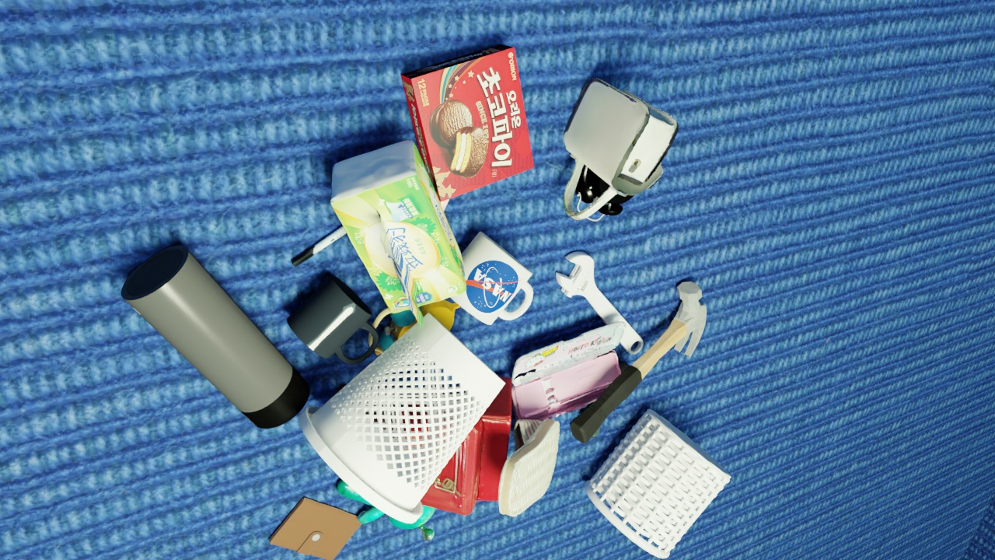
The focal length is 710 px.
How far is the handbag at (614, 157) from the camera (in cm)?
93.0
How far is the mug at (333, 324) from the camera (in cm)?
89.0
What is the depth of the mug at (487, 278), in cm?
96.6
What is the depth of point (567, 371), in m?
1.113
